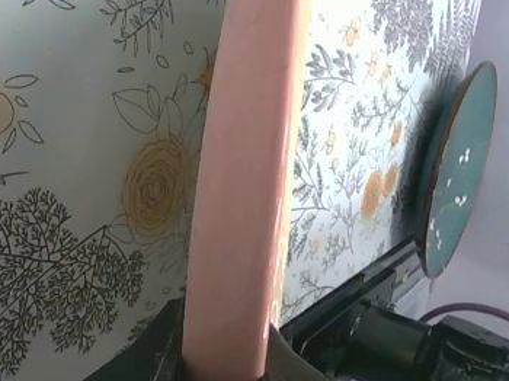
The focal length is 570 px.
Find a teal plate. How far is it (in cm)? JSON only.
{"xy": [455, 170], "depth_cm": 61.4}
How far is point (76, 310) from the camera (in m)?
0.20
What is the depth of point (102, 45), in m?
0.18
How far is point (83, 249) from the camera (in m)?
0.20
